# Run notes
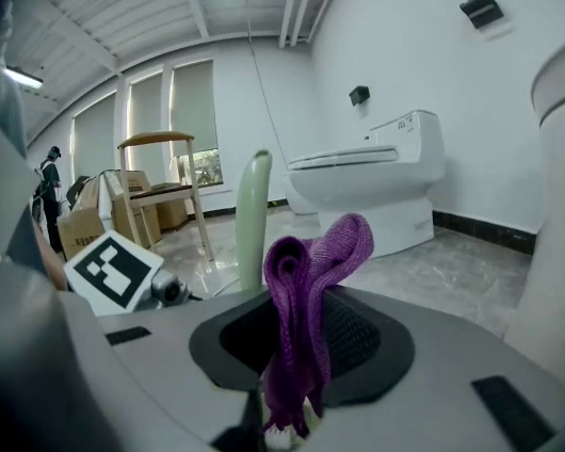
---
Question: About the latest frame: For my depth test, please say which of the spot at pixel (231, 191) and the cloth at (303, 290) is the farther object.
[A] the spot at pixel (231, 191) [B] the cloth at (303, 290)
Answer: [A]

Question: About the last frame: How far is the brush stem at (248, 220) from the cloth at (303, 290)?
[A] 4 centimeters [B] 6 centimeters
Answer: [B]

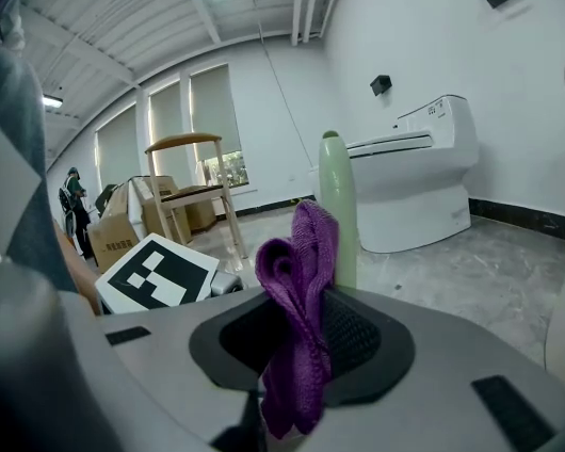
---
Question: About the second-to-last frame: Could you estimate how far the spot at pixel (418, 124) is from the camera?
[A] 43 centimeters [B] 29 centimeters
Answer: [A]

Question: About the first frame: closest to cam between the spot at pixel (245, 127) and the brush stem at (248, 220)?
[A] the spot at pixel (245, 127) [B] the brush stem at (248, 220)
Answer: [B]

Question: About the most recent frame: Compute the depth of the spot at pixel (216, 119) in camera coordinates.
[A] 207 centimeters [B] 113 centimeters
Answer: [A]

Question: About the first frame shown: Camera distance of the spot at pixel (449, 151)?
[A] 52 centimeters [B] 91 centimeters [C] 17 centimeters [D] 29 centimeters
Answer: [A]

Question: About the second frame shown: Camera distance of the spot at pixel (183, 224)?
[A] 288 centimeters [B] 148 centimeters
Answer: [B]

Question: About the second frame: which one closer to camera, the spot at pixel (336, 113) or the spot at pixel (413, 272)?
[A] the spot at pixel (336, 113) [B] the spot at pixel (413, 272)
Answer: [B]

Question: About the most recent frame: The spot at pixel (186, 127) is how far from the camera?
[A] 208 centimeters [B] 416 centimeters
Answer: [A]

